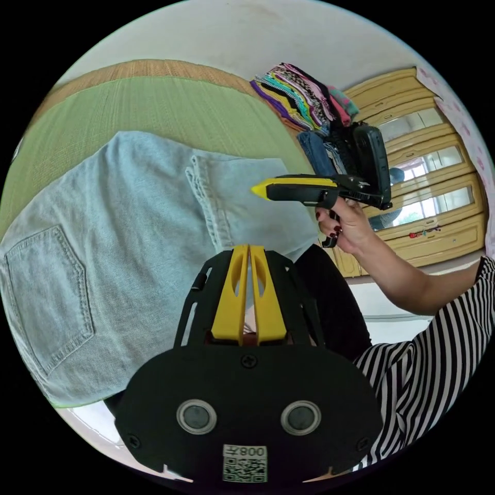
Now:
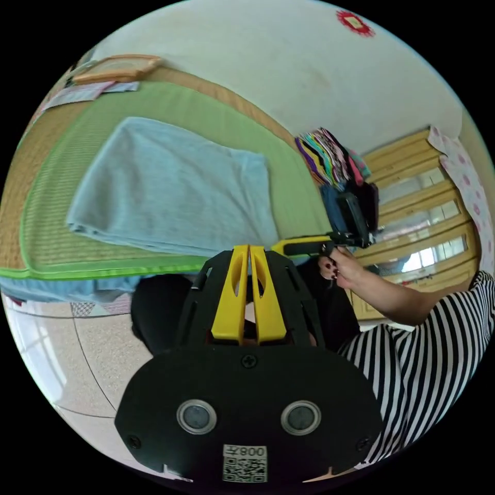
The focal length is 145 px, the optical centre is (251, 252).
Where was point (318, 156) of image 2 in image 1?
[287, 97]
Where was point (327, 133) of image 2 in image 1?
[292, 67]
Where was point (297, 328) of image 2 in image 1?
on the gripper
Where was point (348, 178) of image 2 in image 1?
[332, 118]
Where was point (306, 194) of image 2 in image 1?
[278, 152]
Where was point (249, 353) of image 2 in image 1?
on the gripper
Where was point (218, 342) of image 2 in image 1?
on the gripper
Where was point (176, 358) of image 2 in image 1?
on the gripper
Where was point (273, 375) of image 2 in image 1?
on the gripper
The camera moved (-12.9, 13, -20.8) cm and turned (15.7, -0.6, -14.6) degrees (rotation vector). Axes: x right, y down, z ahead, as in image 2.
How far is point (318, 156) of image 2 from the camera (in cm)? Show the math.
In image 1: (287, 97)
Lens distortion: too large to triangulate
Depth by eye: about 86.7 cm
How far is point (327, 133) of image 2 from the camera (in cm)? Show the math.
In image 1: (292, 67)
Lens distortion: too large to triangulate
Depth by eye: about 80.5 cm
